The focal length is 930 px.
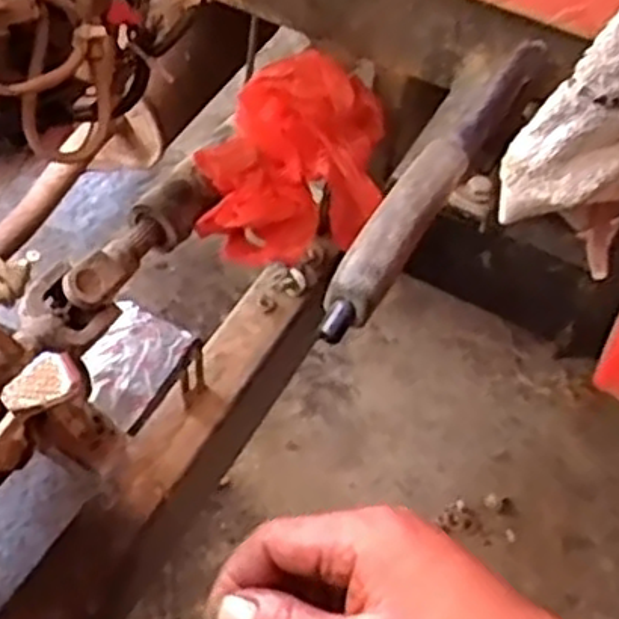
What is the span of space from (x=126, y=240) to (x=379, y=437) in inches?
20.98

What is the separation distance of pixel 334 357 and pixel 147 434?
1.492 ft

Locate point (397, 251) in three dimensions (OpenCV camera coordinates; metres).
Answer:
(0.042, -0.028, 0.450)

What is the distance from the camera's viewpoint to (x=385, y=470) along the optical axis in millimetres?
1051

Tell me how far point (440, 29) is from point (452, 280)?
0.286 metres

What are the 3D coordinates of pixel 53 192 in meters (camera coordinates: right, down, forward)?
(-0.254, -0.116, 0.899)

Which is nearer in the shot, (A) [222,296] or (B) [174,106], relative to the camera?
(B) [174,106]

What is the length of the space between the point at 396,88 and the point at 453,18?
9.5 centimetres

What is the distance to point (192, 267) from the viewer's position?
1.188m

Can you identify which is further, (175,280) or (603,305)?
(175,280)

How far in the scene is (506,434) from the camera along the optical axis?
107.9 centimetres

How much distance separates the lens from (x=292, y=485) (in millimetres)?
1032

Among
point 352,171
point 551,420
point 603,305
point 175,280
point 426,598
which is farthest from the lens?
point 175,280

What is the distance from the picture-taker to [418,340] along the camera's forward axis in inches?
47.17

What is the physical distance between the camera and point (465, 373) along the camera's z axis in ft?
3.845

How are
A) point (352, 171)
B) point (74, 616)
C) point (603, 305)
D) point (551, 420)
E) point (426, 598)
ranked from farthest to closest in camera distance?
point (551, 420) > point (603, 305) > point (352, 171) > point (74, 616) > point (426, 598)

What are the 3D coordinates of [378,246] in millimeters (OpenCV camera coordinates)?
(33, -31, 455)

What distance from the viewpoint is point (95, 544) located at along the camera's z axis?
2.104 feet

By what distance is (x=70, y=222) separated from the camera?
1237mm

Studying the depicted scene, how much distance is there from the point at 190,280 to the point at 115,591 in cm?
58.6

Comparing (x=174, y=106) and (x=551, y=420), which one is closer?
(x=174, y=106)

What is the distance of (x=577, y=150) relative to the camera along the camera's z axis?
17.34 inches

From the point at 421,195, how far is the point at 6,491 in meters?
0.685
